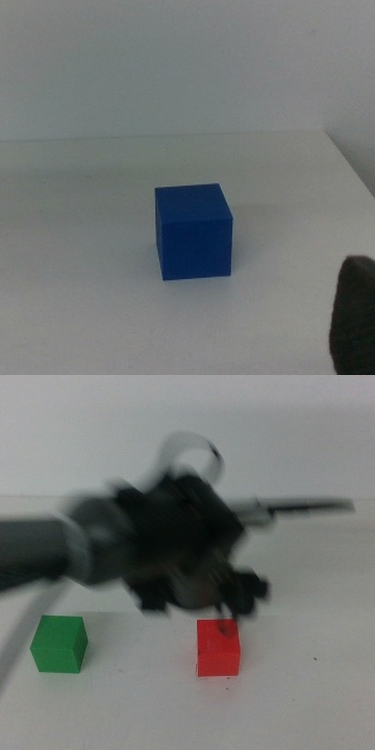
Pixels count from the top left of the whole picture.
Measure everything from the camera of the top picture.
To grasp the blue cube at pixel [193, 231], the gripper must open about 0.052m.
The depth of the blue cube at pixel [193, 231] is 0.395m.
